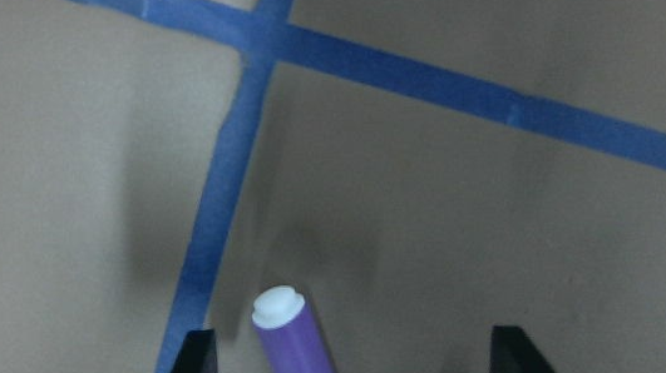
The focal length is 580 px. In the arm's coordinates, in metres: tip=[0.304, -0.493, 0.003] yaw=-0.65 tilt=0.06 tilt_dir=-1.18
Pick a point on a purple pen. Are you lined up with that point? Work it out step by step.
Purple pen: pixel (305, 372)
Where the gripper would land: (347, 331)
Gap right in the image ≈ -0.012 m
Gap up in the image ≈ -0.007 m
Image right, in the arm's axes = (cos(yaw), sin(yaw)) = (cos(-0.65), sin(-0.65)) = (0.796, -0.605)
Image up, in the arm's axes = (-sin(yaw), cos(yaw)) = (0.605, 0.796)
Move = gap right × image right + gap up × image up = -0.012 × (0.796, -0.605) + (-0.007) × (0.605, 0.796) = (-0.014, 0.002) m
Goal = tip + move = (0.304, -0.493) + (-0.014, 0.002) = (0.290, -0.491) m
Length of the move = √((-0.014)² + 0.002²) = 0.014 m
Lined up (within 0.02 m)? 0.014 < 0.02, so yes
